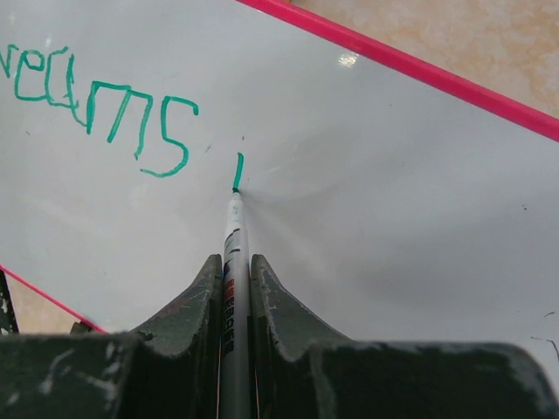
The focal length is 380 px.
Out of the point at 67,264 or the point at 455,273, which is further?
the point at 67,264

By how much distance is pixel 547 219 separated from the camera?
0.151 metres

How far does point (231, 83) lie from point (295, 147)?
40mm

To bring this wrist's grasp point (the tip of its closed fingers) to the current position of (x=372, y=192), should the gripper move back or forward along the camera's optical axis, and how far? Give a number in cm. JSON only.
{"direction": "forward", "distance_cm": 2.1}

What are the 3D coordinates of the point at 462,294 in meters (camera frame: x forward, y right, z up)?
(0.176, 0.082, -0.038)

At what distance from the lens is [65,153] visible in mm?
224

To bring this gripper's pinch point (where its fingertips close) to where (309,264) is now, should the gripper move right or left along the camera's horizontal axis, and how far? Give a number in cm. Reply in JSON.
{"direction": "right", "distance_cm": 3.1}

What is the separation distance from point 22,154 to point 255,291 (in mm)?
223

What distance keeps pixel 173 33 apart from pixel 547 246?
17.8cm

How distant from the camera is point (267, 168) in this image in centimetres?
18.1

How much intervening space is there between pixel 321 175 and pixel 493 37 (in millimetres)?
359

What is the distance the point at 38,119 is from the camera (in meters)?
0.217

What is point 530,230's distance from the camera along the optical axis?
0.155 meters

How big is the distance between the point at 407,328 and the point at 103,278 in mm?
215

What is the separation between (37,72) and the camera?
0.654 ft

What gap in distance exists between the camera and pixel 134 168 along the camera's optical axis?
0.689 feet

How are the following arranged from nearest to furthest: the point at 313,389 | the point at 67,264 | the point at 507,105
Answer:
the point at 313,389 → the point at 507,105 → the point at 67,264

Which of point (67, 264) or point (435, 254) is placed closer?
point (435, 254)

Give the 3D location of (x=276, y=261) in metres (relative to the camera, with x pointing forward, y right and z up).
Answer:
(0.204, -0.002, -0.028)

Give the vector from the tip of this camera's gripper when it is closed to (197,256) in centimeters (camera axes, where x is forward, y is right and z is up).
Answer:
(7.8, -3.4, -0.7)

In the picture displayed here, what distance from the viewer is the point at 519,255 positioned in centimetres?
16.0

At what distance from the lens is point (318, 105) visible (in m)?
0.159

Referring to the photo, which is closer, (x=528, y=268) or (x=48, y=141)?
(x=528, y=268)

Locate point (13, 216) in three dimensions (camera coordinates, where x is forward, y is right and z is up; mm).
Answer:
(281, -210, -6)

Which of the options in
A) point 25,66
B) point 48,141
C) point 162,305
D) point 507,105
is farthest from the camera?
point 162,305

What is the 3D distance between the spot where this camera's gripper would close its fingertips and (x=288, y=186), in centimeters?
5.1

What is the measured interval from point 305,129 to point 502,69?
344 mm
